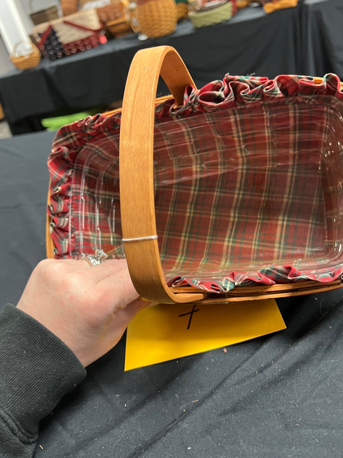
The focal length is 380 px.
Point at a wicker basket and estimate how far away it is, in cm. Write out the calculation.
Position in the image: (68, 28)
Edge pixels: (33, 33), (99, 21)
Span in pixels = √((99 - 33)² + (33 - 21)²) = 67 px
True span ≈ 31.9 cm
Distance = focal length · true span / span in pixels = 380 · 31.9 / 67 = 180.9 cm
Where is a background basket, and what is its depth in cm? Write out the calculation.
Position in the image: (69, 34)
Edge pixels: (38, 42), (101, 25)
Span in pixels = √((101 - 38)² + (42 - 25)²) = 65 px
True span ≈ 31.5 cm
Distance = focal length · true span / span in pixels = 380 · 31.5 / 65 = 184.2 cm
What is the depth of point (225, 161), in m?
1.150
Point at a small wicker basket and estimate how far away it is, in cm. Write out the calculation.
Position in the image: (26, 58)
Edge pixels: (10, 60), (40, 56)
Span in pixels = √((40 - 10)² + (60 - 56)²) = 30 px
True span ≈ 14.8 cm
Distance = focal length · true span / span in pixels = 380 · 14.8 / 30 = 187.5 cm
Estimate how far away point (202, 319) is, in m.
0.964
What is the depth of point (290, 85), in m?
0.910
